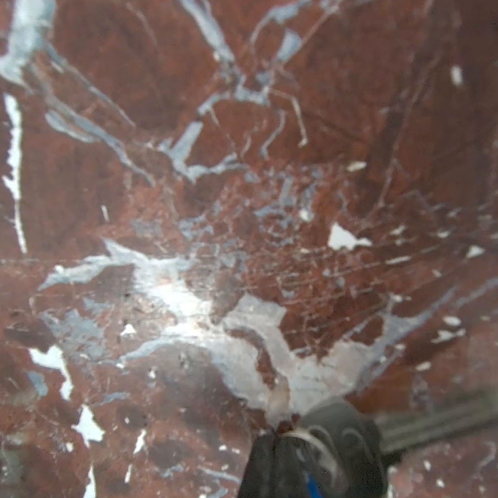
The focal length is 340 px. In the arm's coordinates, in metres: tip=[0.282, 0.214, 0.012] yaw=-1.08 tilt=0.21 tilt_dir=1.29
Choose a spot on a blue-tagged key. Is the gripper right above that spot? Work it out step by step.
Blue-tagged key: pixel (423, 420)
Going straight down, the gripper lands at: (266, 440)
Error right in the picture: about 0.041 m
Error up in the picture: about 0.012 m
Picture right, in the arm's axes = (cos(yaw), sin(yaw)) = (cos(-1.08), sin(-1.08)) = (0.471, -0.882)
Picture up, in the arm's axes = (-sin(yaw), cos(yaw)) = (0.882, 0.471)
Move = error right * picture right + error up * picture up = 0.041 * (0.471, -0.882) + 0.012 * (0.882, 0.471) = (0.030, -0.031) m
Target = tip + move = (0.282, 0.214) + (0.030, -0.031) = (0.312, 0.183) m
Distance to move = sqrt(0.030^2 + (-0.031)^2) = 0.043 m
Lined up (within 0.02 m)? 0.043 >= 0.02, so no
